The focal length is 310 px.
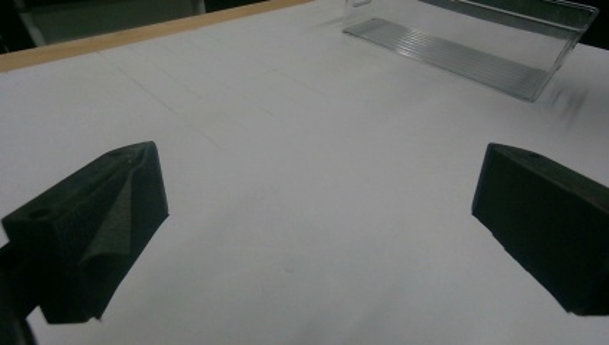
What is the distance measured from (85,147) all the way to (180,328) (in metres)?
0.161

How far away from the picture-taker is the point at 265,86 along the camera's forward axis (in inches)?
12.15

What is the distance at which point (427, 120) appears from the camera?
0.941 feet

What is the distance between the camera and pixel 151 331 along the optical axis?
140 millimetres

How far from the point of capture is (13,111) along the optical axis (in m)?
0.251

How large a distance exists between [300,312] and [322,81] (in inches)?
9.44

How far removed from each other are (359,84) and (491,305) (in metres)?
0.236

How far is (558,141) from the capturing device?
276 millimetres

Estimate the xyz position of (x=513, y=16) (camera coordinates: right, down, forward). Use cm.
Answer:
(19.7, -14.8, 29.2)

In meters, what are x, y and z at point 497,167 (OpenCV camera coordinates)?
(0.051, -0.001, 0.082)

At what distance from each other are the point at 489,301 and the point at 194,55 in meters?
0.350

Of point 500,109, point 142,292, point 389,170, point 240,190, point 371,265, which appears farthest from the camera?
point 500,109

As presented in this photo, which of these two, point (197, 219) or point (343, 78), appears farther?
point (343, 78)

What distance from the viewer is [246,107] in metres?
0.281

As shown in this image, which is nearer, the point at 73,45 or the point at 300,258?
the point at 300,258

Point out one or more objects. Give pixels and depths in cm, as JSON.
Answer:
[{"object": "ribbed shell", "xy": [467, 49], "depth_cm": 34.7}]

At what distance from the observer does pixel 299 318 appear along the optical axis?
5.89 inches

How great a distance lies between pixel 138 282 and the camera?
0.157m
